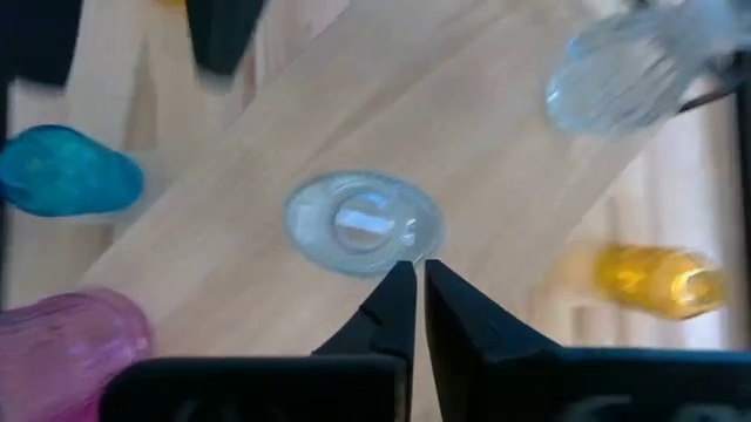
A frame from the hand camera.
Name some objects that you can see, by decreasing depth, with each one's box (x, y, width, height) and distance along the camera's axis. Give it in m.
1. yellow glass: [595, 245, 130, 75], 0.300 m
2. blue glass: [0, 125, 143, 92], 0.276 m
3. clear glass bowl: [286, 171, 158, 106], 0.227 m
4. pink glass: [0, 288, 151, 134], 0.161 m

